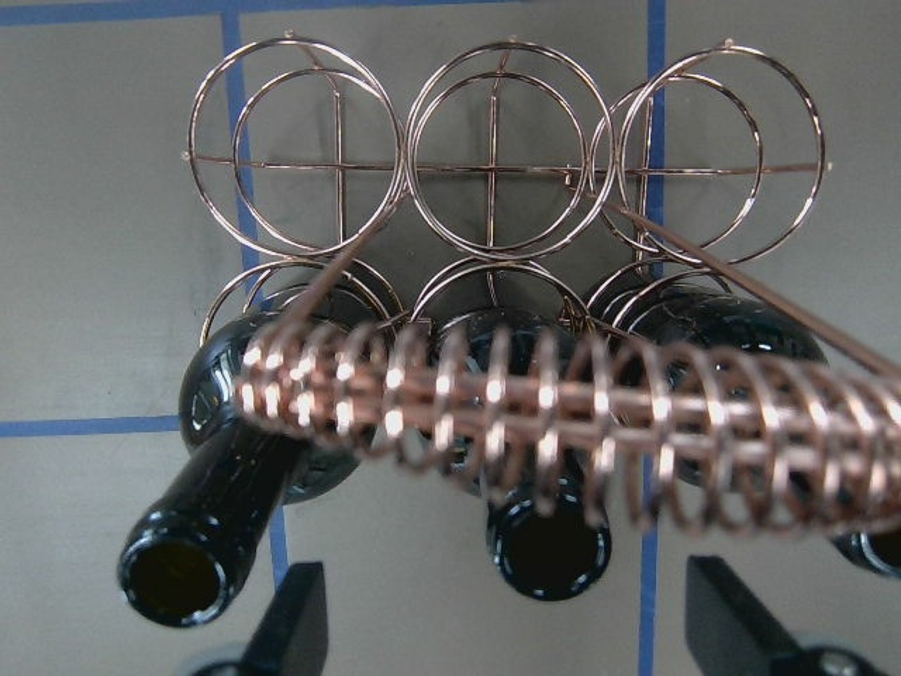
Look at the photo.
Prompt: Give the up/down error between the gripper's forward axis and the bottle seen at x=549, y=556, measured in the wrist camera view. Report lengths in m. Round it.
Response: 0.01 m up

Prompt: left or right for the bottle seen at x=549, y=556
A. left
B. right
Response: B

